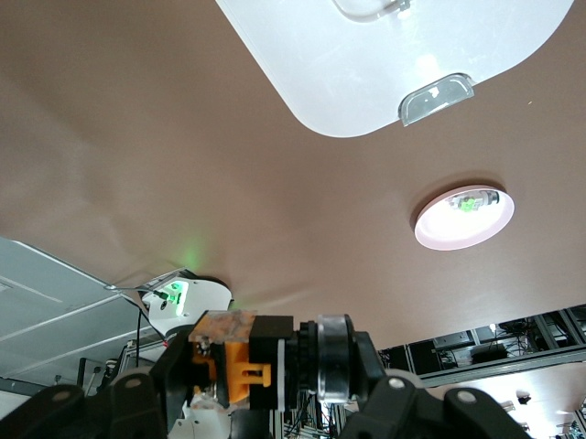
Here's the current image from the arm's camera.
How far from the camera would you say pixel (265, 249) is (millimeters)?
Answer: The range from the camera to pixel (265, 249) is 741 millimeters.
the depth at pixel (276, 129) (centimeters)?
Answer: Along the camera's viewing axis, pixel (276, 129) is 51.2 centimeters out.
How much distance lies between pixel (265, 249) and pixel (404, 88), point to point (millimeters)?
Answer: The direct distance between pixel (265, 249) and pixel (404, 88) works out to 491 millimeters.
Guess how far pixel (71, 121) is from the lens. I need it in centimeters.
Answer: Pixel (71, 121) has a depth from the camera of 48.2 centimeters.
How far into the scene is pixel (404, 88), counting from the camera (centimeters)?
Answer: Along the camera's viewing axis, pixel (404, 88) is 30.9 centimeters out.
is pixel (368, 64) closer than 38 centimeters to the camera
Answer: yes
